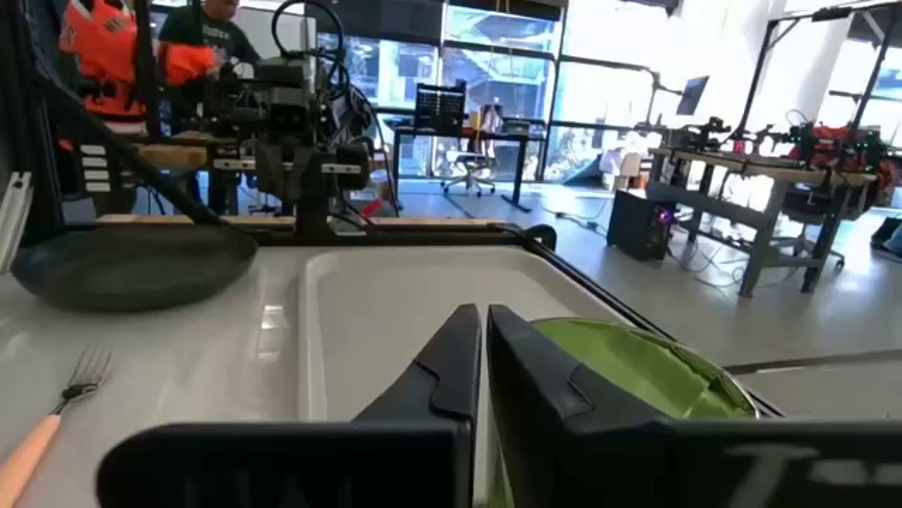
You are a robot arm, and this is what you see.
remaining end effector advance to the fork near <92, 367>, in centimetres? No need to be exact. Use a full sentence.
Ignoring sideways offset, the fork near <92, 367> is ahead of the fingertips along the tool axis by 24 centimetres.
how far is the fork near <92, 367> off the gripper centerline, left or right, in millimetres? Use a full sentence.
Lining my fingers up with the fork near <92, 367> takes a sideways move of 323 millimetres left.
